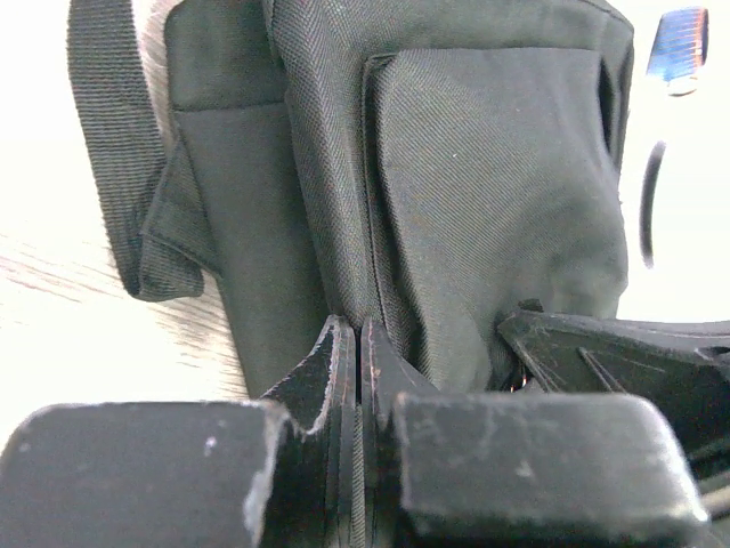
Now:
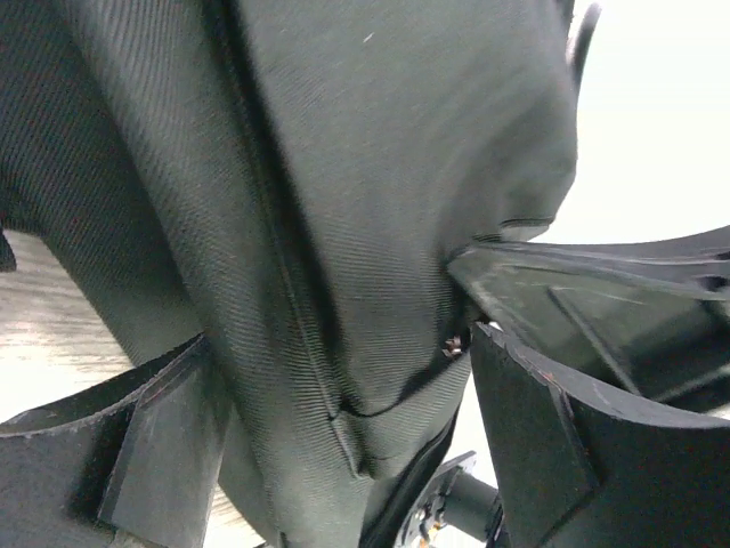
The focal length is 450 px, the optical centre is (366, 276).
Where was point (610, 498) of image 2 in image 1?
on the gripper
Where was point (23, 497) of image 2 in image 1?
on the gripper
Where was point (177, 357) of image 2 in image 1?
on the gripper
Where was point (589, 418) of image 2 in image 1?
on the gripper
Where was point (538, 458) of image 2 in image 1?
on the gripper
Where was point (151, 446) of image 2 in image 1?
on the gripper
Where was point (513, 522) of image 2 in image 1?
on the gripper
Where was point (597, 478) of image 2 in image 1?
on the gripper
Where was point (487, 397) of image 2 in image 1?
on the gripper
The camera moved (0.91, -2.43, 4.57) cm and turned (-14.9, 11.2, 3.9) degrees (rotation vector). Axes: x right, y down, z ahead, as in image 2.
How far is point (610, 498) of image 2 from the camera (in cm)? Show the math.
Same point in image 1: it moves with the camera, so can't triangulate
Depth by eye ≈ 6.7 cm
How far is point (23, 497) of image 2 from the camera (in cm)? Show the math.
Same point in image 1: it moves with the camera, so can't triangulate
Depth by eye ≈ 5.5 cm
